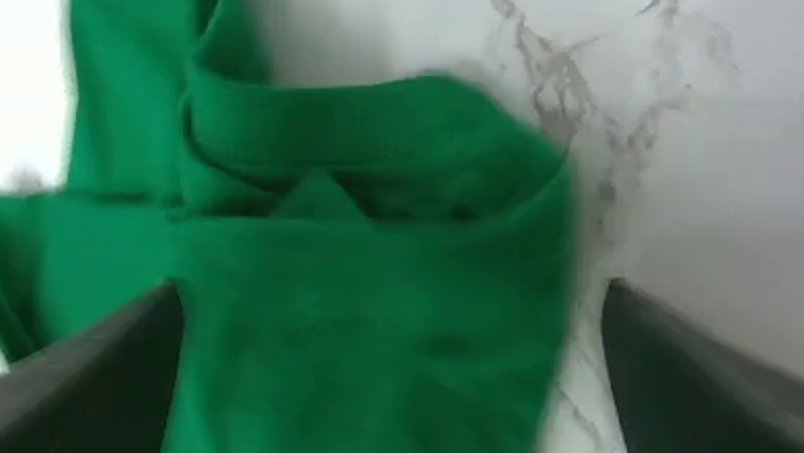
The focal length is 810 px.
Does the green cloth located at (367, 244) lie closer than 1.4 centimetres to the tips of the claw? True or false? False.
